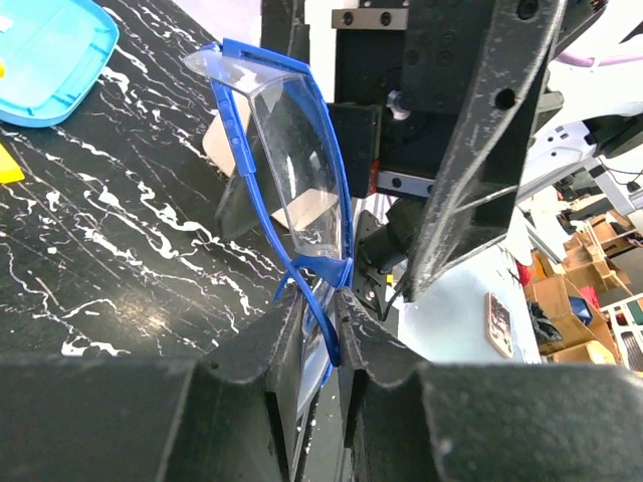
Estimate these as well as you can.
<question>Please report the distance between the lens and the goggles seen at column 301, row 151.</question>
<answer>~13.1 centimeters.</answer>
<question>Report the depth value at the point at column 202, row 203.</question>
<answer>~47.1 centimeters.</answer>
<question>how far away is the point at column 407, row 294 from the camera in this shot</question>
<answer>~13.7 centimeters.</answer>
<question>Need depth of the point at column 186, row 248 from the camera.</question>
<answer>~42.4 centimeters.</answer>
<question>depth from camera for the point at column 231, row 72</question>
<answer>~10.8 centimeters.</answer>
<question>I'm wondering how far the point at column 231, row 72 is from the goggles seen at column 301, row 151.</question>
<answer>~3.4 centimeters.</answer>
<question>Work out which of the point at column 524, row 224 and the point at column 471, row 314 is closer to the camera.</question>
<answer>The point at column 471, row 314.</answer>
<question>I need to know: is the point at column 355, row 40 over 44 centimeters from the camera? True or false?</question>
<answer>False.</answer>
